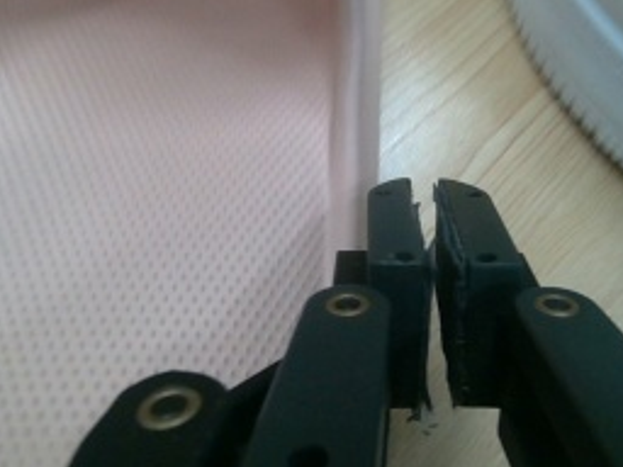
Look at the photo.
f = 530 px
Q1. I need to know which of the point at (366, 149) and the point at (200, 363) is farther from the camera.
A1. The point at (366, 149).

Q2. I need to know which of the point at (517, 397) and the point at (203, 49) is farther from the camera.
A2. The point at (203, 49).

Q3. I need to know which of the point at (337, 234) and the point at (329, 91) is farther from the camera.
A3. The point at (329, 91).

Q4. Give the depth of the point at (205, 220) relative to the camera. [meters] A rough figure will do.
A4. 0.13 metres from the camera.

